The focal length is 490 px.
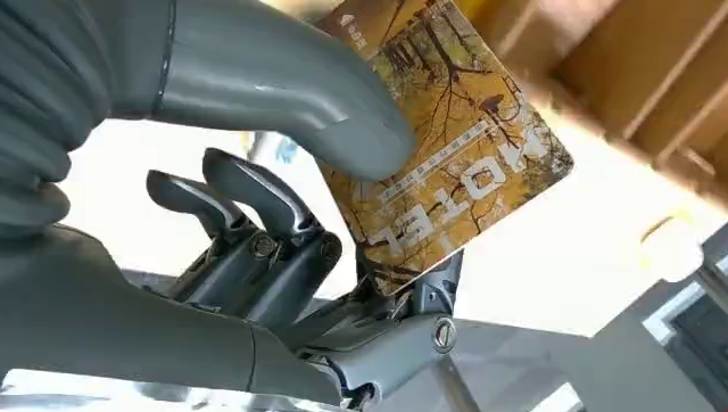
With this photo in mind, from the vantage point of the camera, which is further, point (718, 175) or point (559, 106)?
point (718, 175)

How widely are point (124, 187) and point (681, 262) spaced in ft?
1.573

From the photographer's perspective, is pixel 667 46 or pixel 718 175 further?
pixel 718 175

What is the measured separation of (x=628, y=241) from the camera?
454 millimetres

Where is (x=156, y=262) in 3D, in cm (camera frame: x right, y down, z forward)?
(-10.8, 3.0, 26.7)

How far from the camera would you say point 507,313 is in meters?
0.460

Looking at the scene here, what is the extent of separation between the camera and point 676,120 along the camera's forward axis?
17.8 cm

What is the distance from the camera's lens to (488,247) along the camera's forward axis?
363mm

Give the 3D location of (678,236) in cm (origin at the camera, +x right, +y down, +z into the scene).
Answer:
(30.0, 2.8, 44.3)

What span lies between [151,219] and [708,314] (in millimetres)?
3770

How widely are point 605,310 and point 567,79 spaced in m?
0.438

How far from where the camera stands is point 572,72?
0.201 m

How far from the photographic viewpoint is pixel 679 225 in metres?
0.444

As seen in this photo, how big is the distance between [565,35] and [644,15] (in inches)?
1.20

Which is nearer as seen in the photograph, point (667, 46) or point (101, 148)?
point (667, 46)

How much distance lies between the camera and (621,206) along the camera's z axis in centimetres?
40.3

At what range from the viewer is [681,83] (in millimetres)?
179

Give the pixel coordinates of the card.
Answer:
(448,133)
